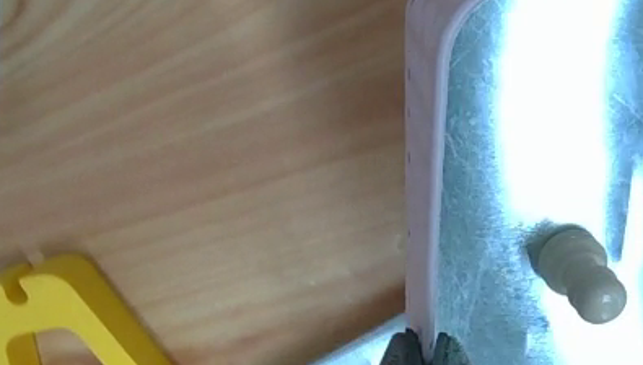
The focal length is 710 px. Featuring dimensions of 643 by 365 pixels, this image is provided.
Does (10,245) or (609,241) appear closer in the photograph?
(609,241)

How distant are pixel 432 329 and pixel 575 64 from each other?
69 mm

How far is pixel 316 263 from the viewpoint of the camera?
225mm

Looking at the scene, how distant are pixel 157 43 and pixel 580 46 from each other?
11.8 cm

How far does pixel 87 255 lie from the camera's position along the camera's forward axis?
0.776 ft

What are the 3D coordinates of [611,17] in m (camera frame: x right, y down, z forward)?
(0.063, -0.036, 0.151)

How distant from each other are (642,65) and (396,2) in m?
0.07

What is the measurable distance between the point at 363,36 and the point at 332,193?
4.7 centimetres

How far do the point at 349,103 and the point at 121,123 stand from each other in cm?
6.7

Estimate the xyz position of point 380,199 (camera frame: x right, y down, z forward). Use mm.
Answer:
(18, 5, 215)

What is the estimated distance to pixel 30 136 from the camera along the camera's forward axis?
0.23 metres

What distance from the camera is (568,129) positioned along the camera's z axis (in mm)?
158

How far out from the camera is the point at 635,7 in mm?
150

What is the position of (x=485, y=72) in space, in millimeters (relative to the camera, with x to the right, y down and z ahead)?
(36, -24, 154)

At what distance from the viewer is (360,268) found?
0.22 m

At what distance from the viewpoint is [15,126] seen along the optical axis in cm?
22.7

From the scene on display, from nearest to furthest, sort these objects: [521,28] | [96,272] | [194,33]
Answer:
1. [521,28]
2. [194,33]
3. [96,272]

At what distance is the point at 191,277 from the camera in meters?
0.23

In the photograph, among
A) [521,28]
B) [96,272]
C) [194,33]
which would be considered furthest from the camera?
[96,272]

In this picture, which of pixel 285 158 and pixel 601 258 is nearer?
pixel 601 258

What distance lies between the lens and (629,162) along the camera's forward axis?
0.16 metres

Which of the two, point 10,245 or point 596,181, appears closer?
point 596,181

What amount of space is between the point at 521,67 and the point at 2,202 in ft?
0.55
